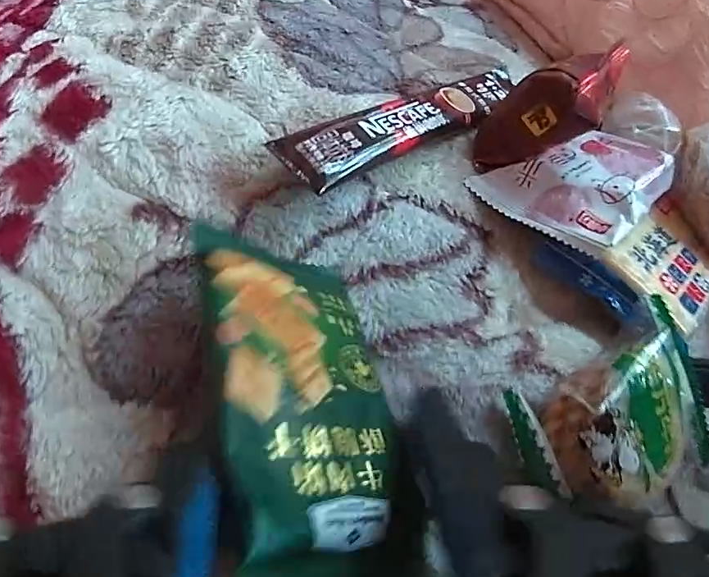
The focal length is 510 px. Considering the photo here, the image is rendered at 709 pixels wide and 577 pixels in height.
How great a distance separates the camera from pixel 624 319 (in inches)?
6.14

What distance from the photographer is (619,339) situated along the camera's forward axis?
0.504 feet

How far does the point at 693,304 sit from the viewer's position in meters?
0.157

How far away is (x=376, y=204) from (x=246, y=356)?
92 millimetres

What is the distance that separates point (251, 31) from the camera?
206 millimetres

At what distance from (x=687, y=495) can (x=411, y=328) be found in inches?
5.10

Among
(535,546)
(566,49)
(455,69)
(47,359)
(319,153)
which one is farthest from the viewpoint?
(566,49)

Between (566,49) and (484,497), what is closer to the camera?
(484,497)

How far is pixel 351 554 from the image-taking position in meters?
0.088

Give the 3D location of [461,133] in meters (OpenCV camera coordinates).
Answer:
(0.045, -0.064, 0.200)

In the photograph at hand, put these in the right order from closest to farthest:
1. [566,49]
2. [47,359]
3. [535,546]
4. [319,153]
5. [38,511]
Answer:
[535,546]
[38,511]
[47,359]
[319,153]
[566,49]

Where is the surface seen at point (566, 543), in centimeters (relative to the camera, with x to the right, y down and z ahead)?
(3.2, 3.8, 6.4)

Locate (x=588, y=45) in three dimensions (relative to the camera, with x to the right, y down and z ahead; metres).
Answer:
(0.135, -0.136, 0.240)

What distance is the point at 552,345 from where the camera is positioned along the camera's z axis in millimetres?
154

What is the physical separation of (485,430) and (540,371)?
0.091 ft

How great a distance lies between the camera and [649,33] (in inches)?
8.45

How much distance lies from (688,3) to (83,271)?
0.312m

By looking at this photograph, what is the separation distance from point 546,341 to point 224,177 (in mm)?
121

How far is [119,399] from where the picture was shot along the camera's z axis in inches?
4.93

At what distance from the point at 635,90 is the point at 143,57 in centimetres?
24.5

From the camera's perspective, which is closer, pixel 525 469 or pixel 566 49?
pixel 525 469

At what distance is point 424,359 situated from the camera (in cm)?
14.6

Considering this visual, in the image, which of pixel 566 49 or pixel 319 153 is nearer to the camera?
pixel 319 153
